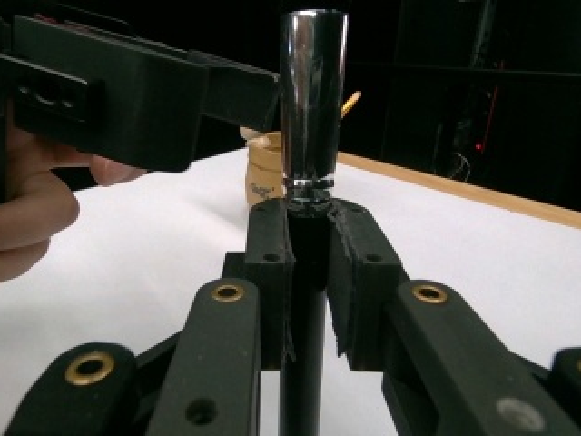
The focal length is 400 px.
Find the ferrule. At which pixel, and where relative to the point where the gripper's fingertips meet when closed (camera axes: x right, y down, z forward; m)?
(315, 100), offset (0.002, -0.033, -0.021)

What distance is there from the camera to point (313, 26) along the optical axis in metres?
0.09

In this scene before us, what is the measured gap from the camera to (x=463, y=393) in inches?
1.96

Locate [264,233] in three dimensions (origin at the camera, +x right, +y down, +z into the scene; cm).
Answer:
(-0.6, 0.3, 8.9)

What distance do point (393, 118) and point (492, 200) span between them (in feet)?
3.49

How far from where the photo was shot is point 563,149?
1.52 m

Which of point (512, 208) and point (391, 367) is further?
point (512, 208)

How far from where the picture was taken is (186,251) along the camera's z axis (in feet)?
1.16

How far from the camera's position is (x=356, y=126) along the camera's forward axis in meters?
1.54

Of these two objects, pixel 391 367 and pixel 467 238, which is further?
pixel 467 238

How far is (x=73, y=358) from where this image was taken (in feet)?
0.19

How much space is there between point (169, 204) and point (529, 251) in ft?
1.20

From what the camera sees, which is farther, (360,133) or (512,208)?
(360,133)

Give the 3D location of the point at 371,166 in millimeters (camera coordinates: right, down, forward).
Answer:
(123, -80, 614)

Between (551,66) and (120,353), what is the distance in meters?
1.88

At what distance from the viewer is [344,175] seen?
1.772ft

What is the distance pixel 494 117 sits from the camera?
6.057 feet

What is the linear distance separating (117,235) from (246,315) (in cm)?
35.5
